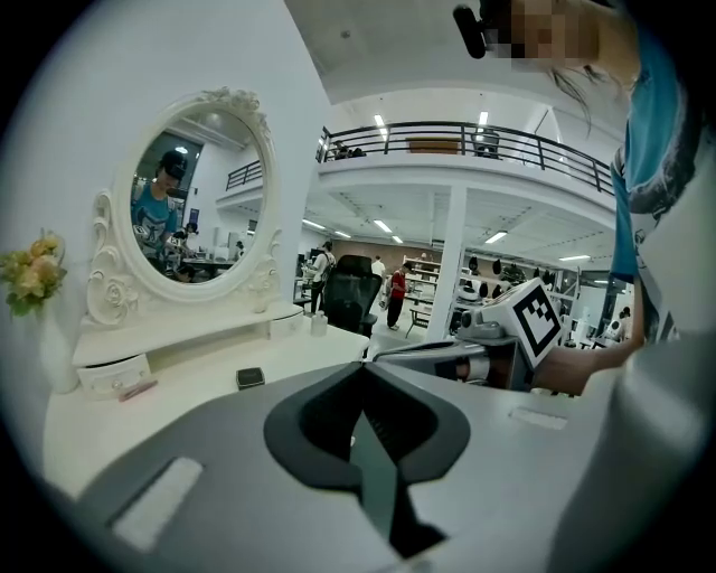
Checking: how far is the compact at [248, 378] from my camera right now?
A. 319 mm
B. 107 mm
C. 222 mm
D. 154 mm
A. 319 mm
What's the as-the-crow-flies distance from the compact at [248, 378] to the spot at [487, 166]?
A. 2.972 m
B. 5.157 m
A. 2.972 m
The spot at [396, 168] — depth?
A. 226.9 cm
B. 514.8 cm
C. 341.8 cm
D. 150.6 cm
A. 226.9 cm
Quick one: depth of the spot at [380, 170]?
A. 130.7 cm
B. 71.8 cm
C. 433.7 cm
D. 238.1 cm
D. 238.1 cm
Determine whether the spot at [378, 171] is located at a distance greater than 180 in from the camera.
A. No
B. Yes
A. No
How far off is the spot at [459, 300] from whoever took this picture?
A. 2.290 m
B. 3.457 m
A. 2.290 m
